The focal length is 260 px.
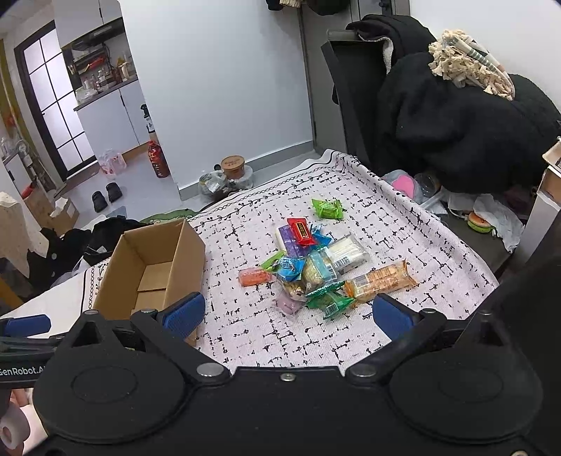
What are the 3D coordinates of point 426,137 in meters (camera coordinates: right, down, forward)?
(0.252, -0.169, 0.408)

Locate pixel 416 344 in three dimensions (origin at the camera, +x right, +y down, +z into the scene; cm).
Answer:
(3.8, 3.4, 6.5)

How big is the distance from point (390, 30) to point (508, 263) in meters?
0.586

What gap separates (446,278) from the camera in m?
0.349

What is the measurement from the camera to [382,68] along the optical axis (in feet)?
1.698

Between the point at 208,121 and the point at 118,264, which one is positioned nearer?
the point at 118,264

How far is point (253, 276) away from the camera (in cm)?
41.5

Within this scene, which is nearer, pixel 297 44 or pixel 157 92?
pixel 157 92

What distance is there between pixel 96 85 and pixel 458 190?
2827 mm

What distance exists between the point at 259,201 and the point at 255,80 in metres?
1.044

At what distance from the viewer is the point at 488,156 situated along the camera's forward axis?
0.349 meters

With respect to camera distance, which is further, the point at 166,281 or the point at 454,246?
the point at 166,281

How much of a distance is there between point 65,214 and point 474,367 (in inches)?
84.87

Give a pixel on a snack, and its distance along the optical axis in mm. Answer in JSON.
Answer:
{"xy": [380, 281], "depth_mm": 351}

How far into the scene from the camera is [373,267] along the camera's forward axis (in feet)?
1.307

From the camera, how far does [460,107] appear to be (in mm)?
370

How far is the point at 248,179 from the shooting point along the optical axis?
4.648 ft

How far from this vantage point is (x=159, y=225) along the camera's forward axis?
1.418ft
